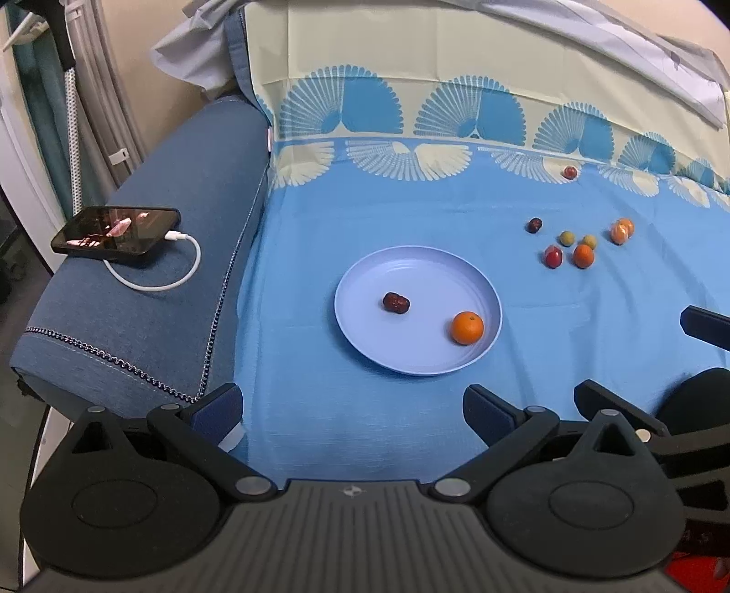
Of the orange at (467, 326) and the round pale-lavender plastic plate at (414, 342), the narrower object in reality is the orange.
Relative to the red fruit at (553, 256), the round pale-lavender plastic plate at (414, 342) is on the left in the image.
